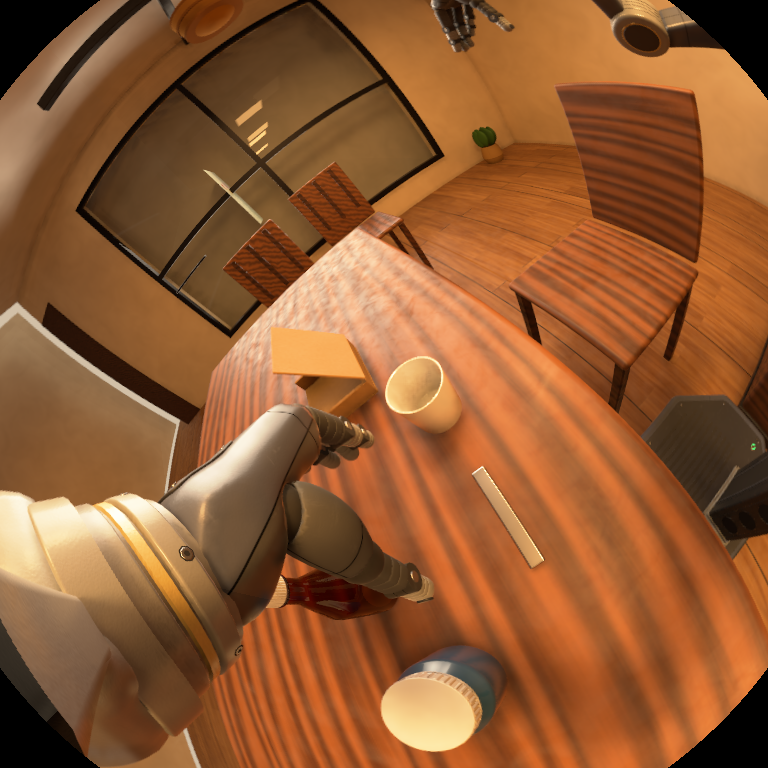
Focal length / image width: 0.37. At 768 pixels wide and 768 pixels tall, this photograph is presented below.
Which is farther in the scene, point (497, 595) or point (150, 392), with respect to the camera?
point (150, 392)

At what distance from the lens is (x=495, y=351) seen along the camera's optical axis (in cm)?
37.7

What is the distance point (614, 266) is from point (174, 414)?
4.584m

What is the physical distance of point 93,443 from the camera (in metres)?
2.323

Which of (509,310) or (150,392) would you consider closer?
(509,310)

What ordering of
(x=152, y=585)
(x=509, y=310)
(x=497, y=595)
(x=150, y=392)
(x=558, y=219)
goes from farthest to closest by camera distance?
(x=150, y=392) > (x=558, y=219) > (x=509, y=310) > (x=497, y=595) > (x=152, y=585)

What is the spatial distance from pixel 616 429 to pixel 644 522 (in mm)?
104

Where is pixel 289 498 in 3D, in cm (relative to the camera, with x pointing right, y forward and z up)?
(-3.2, 8.8, -3.8)

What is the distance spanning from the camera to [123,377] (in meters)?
2.656

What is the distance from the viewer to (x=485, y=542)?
0.852 feet

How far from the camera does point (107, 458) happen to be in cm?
242.7

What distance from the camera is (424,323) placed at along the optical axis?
19.26 inches

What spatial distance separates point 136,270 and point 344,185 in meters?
2.383

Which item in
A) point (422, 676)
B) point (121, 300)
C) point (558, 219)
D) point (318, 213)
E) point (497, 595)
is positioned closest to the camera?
point (422, 676)

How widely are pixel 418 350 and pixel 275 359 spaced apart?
225 mm

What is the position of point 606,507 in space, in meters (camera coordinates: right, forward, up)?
(0.218, 0.204, -0.121)

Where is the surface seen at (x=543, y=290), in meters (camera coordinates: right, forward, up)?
(0.480, 0.744, 0.282)

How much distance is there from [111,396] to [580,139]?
213.50 inches

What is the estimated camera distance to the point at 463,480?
31.3 centimetres

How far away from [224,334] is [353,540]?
3.490 metres

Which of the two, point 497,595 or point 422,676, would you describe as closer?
point 422,676

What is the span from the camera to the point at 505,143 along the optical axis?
251.4 centimetres

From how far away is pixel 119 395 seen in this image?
123.26 inches
